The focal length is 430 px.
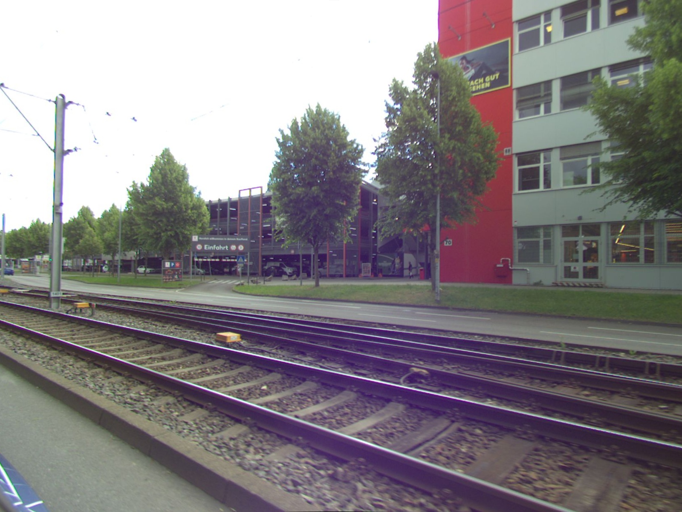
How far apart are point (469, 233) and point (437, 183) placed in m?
9.33

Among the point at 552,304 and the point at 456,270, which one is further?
the point at 456,270

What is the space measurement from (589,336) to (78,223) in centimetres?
7812

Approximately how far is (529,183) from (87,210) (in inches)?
2762

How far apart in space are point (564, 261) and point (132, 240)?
3700 cm

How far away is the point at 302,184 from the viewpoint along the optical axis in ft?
88.8

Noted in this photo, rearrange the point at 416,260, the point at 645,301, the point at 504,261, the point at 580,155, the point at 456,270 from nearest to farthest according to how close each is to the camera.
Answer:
1. the point at 645,301
2. the point at 580,155
3. the point at 504,261
4. the point at 456,270
5. the point at 416,260

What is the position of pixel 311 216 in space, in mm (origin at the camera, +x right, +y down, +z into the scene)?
(-1815, -2329, 26078)

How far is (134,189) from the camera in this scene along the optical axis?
40614 mm

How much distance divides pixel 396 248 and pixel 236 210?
28673mm

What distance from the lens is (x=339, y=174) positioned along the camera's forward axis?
26713 millimetres

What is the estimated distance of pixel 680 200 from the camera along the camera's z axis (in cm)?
1486

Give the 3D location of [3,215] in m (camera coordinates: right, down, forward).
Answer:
(-38.29, -4.51, 47.86)

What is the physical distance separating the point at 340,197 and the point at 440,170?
8.26m

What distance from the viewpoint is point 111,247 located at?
172 feet

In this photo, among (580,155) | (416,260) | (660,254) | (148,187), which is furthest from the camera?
(416,260)

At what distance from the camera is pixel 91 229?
2806 inches

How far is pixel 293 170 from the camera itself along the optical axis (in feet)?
87.5

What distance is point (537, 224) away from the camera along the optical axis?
26.0 metres

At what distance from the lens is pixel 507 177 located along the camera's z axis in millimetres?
27174

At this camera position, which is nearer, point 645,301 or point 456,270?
point 645,301

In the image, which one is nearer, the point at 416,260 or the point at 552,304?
the point at 552,304

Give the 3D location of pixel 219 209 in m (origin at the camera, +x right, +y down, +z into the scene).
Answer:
(-17.90, -6.65, 62.54)
